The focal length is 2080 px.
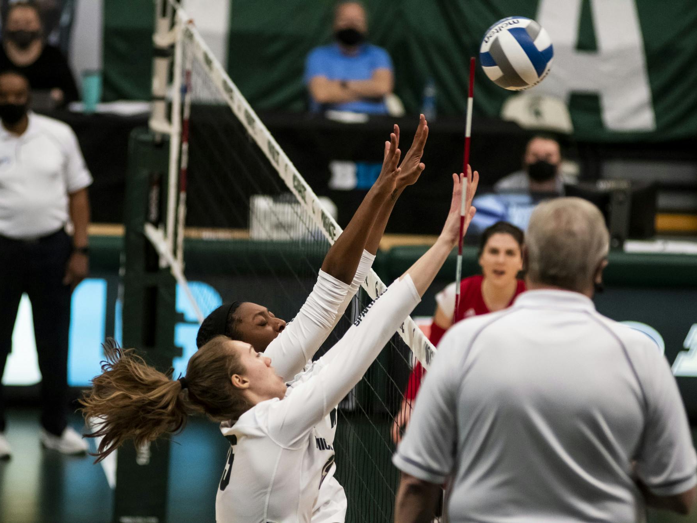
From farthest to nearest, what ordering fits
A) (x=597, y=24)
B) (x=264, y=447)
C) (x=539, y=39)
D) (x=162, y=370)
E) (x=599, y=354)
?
(x=597, y=24), (x=162, y=370), (x=539, y=39), (x=264, y=447), (x=599, y=354)

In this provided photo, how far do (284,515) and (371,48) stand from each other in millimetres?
16124

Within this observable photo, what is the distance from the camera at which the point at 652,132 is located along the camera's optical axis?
2596 cm

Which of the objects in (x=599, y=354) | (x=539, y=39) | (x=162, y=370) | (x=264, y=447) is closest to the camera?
(x=599, y=354)

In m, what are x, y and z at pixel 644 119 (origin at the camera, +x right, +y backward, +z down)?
(3.69, -25.93, -1.76)

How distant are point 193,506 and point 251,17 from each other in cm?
1388

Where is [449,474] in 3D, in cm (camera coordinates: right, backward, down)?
(22, -444, 46)

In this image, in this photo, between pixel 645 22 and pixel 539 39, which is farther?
pixel 645 22

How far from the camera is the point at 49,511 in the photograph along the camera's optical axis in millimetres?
11536

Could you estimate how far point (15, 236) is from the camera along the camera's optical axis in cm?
1345

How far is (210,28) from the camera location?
2490 cm

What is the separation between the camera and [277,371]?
20.5 feet

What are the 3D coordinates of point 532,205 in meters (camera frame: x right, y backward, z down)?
(1.37, -15.57, -0.42)

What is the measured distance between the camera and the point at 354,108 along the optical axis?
813 inches

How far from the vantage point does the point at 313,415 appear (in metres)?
5.45

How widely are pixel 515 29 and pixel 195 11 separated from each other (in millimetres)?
18063

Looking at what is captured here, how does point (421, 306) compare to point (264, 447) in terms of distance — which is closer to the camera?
point (264, 447)

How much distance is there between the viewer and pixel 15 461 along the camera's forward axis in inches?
519

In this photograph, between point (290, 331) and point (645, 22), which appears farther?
point (645, 22)

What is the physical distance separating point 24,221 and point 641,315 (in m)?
4.71

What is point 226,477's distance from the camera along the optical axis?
232 inches

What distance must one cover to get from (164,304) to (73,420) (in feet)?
14.5

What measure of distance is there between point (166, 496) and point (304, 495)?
5429 mm
